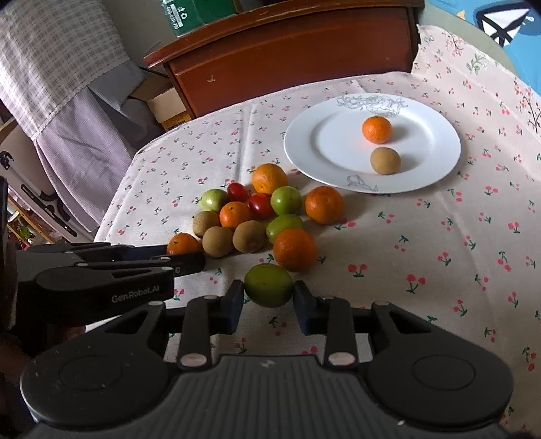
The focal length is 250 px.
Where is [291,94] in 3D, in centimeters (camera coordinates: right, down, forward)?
(4.2, -23.2, 39.4)

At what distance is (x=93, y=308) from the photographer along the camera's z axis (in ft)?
0.307

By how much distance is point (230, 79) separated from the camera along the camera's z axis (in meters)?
0.387

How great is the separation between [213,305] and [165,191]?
0.269 metres

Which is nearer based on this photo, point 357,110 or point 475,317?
point 475,317

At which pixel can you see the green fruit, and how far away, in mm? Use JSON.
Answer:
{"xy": [268, 285], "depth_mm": 138}

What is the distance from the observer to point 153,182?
354 mm

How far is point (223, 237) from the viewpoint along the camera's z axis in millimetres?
212

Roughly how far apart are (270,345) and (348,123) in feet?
0.877

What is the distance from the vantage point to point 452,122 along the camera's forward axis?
0.796ft

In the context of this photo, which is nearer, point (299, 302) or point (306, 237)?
point (299, 302)

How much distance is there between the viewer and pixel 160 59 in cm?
33.4

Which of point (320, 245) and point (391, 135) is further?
point (391, 135)

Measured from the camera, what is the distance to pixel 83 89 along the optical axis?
41.2 centimetres

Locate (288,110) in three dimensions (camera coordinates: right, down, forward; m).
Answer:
(0.032, -0.181, 0.360)

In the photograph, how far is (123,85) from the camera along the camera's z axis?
0.499 m

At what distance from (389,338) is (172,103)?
635 millimetres

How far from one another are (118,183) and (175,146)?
30.3 centimetres
